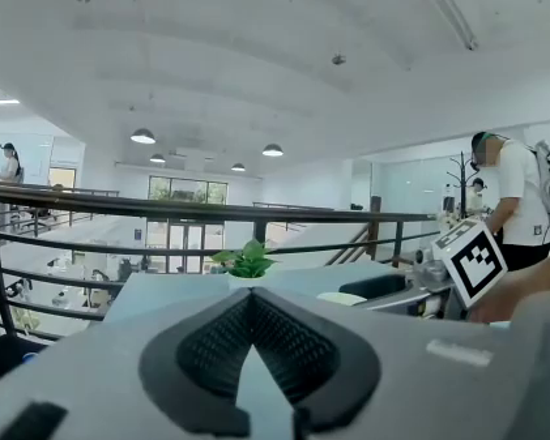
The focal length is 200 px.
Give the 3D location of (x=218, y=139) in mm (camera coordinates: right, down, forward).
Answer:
(-1802, -2641, 5886)

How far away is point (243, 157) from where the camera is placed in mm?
6502

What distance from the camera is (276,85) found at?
12.317ft

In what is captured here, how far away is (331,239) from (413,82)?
344.8cm

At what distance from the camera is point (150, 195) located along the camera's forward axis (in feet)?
18.445

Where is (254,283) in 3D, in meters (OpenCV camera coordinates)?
(-0.052, 0.169, 0.511)

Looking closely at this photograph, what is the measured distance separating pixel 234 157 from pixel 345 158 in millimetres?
3651

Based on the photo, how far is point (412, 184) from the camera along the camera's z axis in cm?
479.0

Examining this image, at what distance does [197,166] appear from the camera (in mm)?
5980

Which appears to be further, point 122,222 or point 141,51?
point 122,222

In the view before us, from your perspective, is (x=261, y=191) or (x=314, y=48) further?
(x=261, y=191)

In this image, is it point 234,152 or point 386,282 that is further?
point 234,152

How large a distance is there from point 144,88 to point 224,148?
3204 millimetres

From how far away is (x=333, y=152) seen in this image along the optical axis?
4.768m

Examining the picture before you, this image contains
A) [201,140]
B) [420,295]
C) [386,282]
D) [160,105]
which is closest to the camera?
[420,295]

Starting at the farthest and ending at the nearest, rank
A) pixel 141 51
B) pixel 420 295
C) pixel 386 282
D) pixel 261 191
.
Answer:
pixel 261 191 → pixel 141 51 → pixel 386 282 → pixel 420 295

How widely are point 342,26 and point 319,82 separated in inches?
59.05

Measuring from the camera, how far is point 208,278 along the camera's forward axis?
711 millimetres

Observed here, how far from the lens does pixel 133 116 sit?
426.6 cm

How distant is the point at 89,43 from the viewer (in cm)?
169.9

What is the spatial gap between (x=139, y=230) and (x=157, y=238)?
0.779 meters

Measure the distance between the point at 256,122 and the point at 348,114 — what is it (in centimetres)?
251.8

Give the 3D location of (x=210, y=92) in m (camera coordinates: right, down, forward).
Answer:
(-1.428, -2.961, 3.813)
